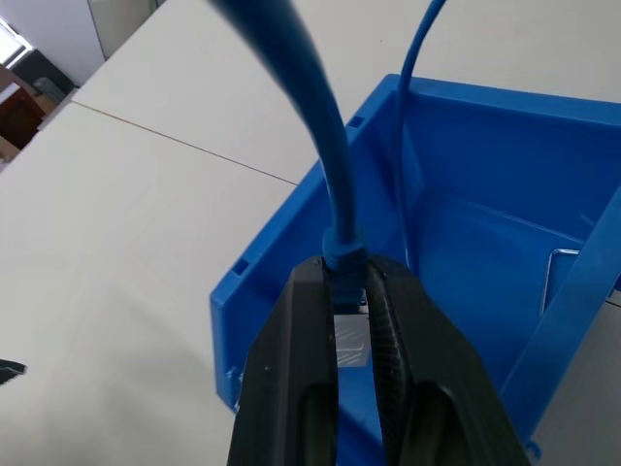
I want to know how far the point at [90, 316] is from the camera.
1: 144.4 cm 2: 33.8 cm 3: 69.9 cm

2

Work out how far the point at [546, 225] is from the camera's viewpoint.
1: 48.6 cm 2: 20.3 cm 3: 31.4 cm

2

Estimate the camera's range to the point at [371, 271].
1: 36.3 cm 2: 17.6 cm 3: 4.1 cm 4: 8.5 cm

4

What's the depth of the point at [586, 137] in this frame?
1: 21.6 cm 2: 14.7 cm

2

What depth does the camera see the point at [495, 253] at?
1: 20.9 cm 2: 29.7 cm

1

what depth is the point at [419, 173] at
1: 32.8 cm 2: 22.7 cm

2

